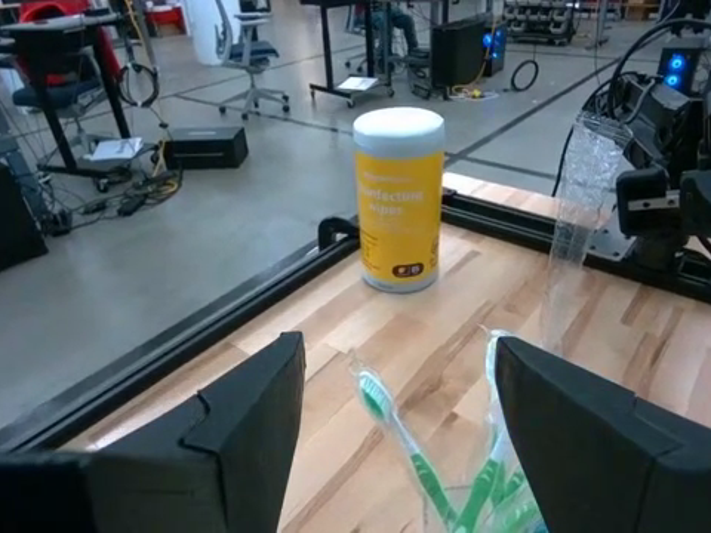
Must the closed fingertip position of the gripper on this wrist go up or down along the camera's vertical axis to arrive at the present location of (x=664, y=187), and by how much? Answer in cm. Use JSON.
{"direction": "up", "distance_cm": 9.2}

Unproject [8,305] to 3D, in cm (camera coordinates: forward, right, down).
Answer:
(224.9, -164.1, 18.6)

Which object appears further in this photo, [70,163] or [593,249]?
[70,163]

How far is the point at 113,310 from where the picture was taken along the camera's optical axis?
7.109 feet

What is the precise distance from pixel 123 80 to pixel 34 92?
0.582 metres

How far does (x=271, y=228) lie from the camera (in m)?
2.672

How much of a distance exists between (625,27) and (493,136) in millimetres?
3184

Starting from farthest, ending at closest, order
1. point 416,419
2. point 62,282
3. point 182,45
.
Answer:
point 182,45 → point 62,282 → point 416,419

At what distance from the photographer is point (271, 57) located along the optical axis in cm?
450.8

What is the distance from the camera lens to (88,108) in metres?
3.492

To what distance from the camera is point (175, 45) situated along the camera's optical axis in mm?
6009

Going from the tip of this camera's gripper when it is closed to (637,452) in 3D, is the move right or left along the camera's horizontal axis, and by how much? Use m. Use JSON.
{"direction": "right", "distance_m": 0.025}

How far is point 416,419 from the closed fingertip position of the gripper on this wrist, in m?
0.378

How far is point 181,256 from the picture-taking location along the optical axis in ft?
8.208

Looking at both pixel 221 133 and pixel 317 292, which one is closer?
pixel 317 292

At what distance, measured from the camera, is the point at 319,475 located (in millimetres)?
418

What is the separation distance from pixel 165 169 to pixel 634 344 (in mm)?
3415

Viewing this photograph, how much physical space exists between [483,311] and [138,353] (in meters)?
1.693

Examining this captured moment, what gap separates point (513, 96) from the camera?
168.37 inches

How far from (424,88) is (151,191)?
2.686m

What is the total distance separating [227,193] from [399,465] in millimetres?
2894

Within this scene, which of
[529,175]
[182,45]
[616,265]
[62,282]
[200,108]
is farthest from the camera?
[182,45]

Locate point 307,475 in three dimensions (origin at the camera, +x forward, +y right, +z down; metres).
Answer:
(0.419, -0.042, 0.184)

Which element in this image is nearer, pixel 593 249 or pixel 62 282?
pixel 593 249

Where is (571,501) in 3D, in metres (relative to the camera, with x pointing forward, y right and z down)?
(0.075, 0.034, 0.037)

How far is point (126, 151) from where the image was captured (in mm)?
3364

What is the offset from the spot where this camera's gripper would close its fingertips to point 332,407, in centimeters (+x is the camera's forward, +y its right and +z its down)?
(37.2, -3.3, 12.2)
